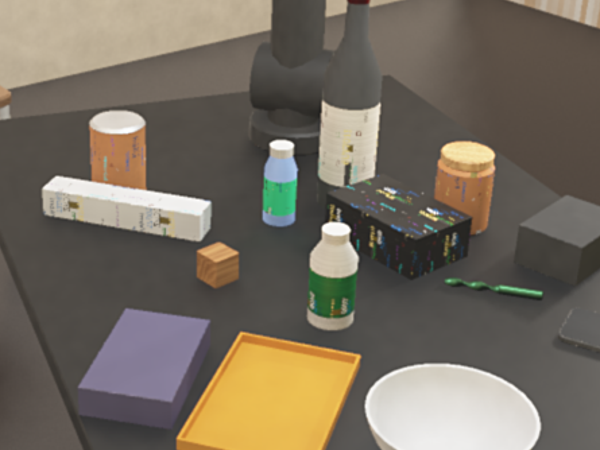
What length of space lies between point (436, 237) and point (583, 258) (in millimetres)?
177

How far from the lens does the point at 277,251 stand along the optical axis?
4.856 ft

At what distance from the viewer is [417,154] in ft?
5.82

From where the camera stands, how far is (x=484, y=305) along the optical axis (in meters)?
1.39

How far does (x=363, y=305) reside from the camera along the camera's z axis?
1.37 metres

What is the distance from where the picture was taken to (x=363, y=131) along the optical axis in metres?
1.53

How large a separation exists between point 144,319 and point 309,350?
0.596 ft

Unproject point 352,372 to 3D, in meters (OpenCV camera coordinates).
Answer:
(0.055, 0.155, 1.224)

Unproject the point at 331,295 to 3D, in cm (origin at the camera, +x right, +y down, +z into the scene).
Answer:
(3.4, 7.9, 130.0)

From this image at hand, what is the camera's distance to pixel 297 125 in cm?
175.4

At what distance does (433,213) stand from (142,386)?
48.7 cm

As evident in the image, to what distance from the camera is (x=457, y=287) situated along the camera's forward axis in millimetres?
1420

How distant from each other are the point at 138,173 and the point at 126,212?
3.40 inches

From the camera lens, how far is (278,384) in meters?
1.22
